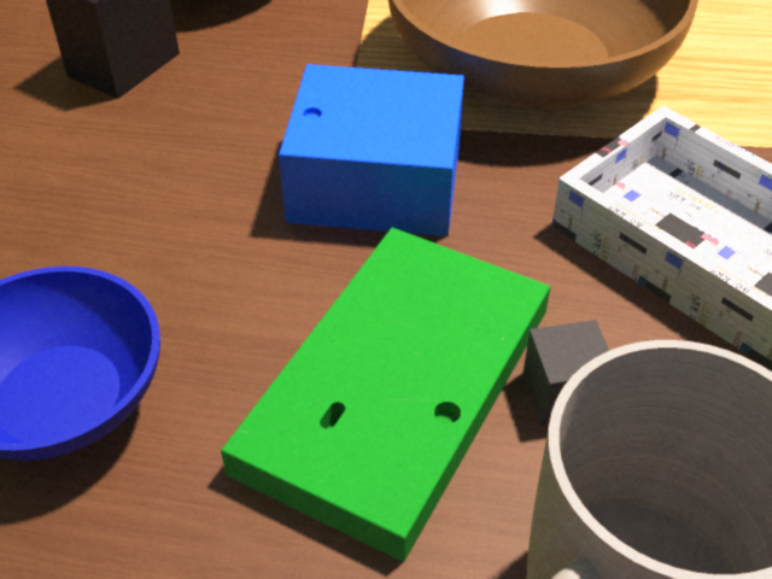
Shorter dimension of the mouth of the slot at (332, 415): 0.3 inches
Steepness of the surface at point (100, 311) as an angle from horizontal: 53 deg
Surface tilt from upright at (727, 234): 90 deg
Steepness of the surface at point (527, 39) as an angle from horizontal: 0 deg
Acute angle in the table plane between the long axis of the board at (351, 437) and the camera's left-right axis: 62 deg
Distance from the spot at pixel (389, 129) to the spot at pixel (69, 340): 7.3 inches
